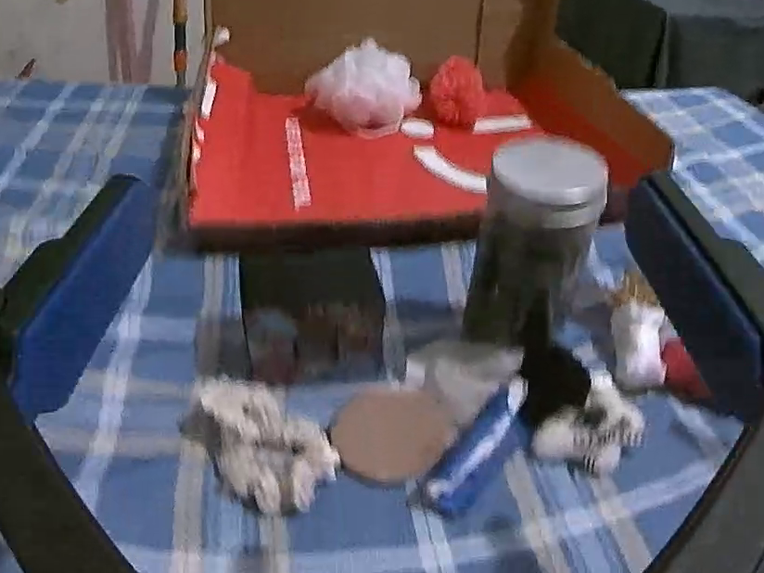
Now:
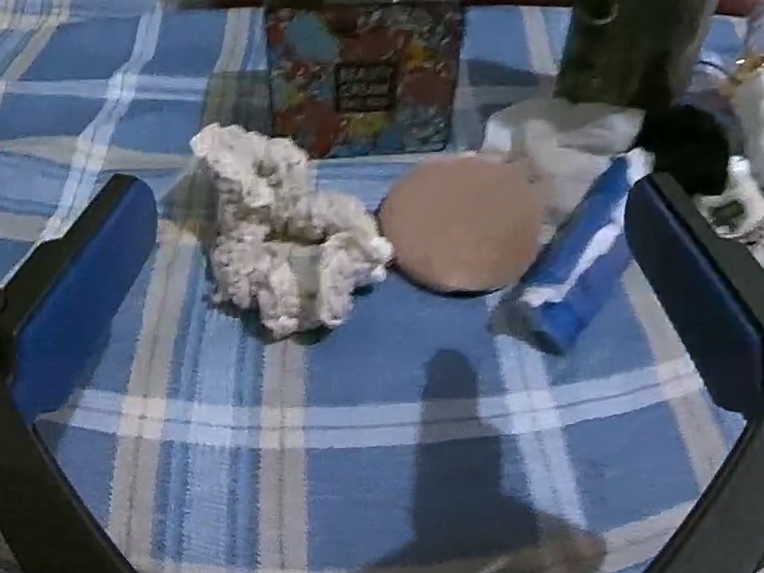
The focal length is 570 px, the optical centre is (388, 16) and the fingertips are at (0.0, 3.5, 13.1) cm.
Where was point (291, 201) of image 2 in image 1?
[270, 432]
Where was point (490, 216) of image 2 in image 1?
[407, 431]
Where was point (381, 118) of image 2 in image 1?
[328, 363]
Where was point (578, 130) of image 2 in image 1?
[475, 363]
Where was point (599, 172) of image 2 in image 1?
[489, 396]
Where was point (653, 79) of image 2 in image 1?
[536, 316]
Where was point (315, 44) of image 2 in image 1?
[279, 325]
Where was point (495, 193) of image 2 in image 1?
[412, 414]
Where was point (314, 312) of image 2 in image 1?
[291, 501]
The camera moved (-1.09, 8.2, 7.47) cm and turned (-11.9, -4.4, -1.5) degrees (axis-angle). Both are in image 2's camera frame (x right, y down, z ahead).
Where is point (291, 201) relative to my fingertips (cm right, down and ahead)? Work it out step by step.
In image 1: (270, 432)
Lens distortion: too large to triangulate
Depth by eye ≈ 16.7 cm
Right of the camera ≈ -3.0 cm
Down from the camera ≈ 5.7 cm
From the fingertips = (right, down, depth) − fingertips = (-3.0, 5.7, 16.7) − (0.0, 3.5, 13.1) = (-3.0, 2.2, 3.6) cm
If I closed now, would that point be between the fingertips? no
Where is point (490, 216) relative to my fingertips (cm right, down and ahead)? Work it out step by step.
In image 1: (407, 431)
Lens distortion: too large to triangulate
Depth by eye ≈ 17.7 cm
Right of the camera ≈ 3.3 cm
Down from the camera ≈ 6.6 cm
From the fingertips = (right, down, depth) − fingertips = (3.3, 6.6, 17.7) − (0.0, 3.5, 13.1) = (3.3, 3.1, 4.6) cm
If I closed now, would that point be between the fingertips? no
